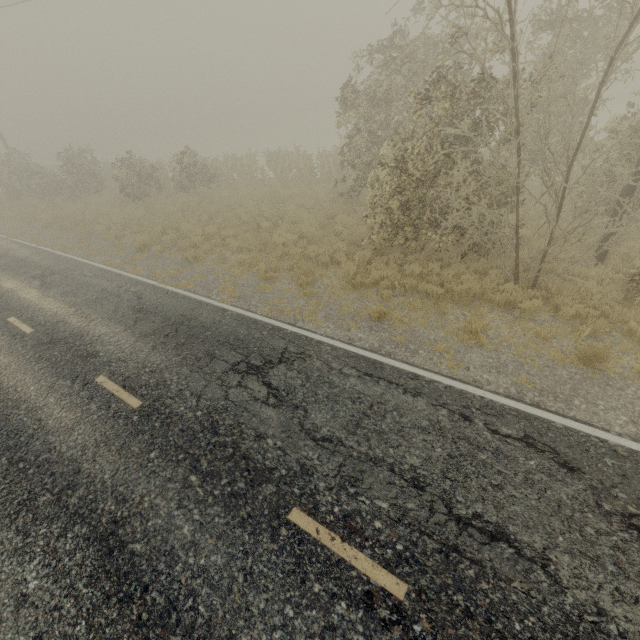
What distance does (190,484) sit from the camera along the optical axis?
526 cm

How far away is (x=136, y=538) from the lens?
4719 mm

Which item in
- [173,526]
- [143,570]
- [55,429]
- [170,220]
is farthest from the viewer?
[170,220]

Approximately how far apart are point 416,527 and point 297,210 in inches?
579

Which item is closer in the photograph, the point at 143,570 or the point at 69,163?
the point at 143,570

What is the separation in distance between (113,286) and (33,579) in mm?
9295

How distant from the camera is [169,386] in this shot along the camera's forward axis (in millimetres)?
7125

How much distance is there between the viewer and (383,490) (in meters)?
4.84

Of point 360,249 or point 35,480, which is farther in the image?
point 360,249

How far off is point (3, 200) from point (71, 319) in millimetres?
27112

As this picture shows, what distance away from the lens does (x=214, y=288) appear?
11.0 meters

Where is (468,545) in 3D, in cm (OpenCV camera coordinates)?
(193, 294, 417)

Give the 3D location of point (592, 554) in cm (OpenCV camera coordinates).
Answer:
(337, 290, 396)

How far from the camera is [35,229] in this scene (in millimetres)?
19703

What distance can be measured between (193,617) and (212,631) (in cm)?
31

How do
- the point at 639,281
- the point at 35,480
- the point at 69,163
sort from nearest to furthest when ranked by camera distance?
the point at 35,480 < the point at 639,281 < the point at 69,163

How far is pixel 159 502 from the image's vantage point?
16.7ft

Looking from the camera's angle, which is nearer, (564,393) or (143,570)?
(143,570)

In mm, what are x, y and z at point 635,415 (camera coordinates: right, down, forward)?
(5523, 1672, 5602)

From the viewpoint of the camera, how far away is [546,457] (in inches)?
197

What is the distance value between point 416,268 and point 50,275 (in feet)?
47.0

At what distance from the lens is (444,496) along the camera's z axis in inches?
184
